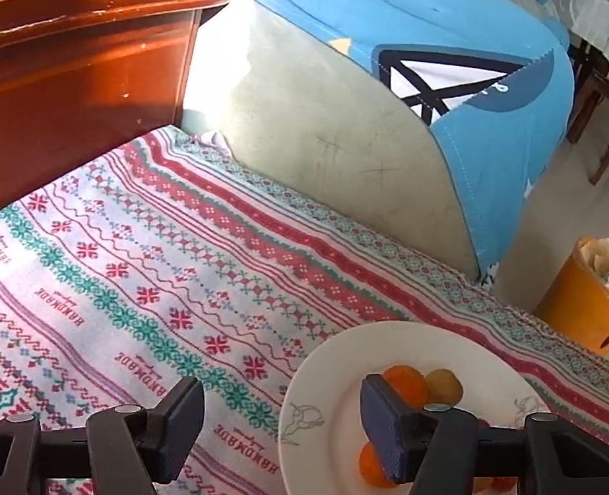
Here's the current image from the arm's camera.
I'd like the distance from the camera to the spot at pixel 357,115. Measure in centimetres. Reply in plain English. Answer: Roughly 38.8 centimeters.
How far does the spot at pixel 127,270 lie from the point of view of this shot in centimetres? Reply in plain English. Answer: Close to 30.7 centimeters.
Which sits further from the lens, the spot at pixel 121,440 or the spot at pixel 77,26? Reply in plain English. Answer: The spot at pixel 77,26 lies farther out.
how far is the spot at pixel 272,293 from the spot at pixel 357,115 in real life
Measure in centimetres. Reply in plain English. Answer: Looks like 16.1 centimeters.
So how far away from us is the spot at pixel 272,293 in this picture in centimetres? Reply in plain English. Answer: Depth: 33.9 centimeters.
